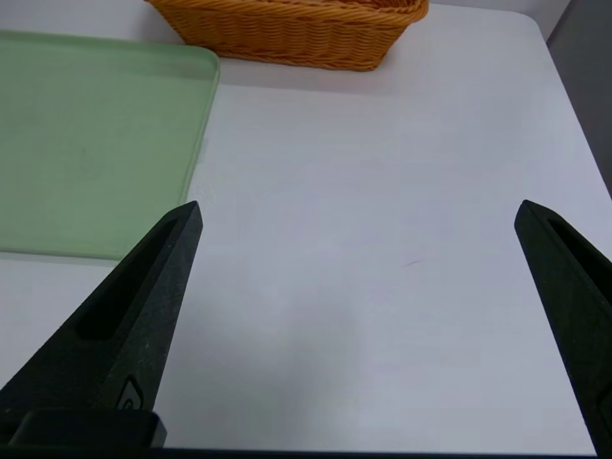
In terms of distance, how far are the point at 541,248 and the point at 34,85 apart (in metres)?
0.494

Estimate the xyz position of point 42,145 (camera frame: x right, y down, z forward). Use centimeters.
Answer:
(-24.3, -7.8, 38.8)

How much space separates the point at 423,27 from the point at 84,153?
426 millimetres

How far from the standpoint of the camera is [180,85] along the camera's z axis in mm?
440

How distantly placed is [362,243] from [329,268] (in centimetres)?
3.7

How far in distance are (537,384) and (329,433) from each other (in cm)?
15.6

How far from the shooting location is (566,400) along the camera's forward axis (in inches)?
11.24

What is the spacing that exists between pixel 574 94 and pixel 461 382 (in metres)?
0.652

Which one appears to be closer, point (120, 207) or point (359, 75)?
point (120, 207)

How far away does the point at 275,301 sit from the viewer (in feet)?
1.045

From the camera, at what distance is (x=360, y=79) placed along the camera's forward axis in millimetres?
464

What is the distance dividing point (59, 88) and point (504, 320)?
0.472m

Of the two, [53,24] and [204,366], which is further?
[53,24]

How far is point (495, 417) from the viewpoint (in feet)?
0.912

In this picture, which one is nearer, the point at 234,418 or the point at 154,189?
the point at 234,418

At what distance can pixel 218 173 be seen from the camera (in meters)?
0.383

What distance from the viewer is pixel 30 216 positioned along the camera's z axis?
34.7 centimetres

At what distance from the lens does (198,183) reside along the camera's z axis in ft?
1.231

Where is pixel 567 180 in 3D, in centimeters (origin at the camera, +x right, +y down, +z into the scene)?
(25.9, -4.9, 39.7)

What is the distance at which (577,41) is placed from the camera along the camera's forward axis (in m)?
0.642

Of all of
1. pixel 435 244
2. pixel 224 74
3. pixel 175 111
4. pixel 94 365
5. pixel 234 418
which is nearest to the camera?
pixel 94 365

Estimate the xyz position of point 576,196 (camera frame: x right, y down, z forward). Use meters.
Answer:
(0.261, -0.032, 0.387)

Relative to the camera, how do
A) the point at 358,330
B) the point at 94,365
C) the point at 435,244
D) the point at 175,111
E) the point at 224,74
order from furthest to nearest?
the point at 224,74
the point at 175,111
the point at 435,244
the point at 358,330
the point at 94,365
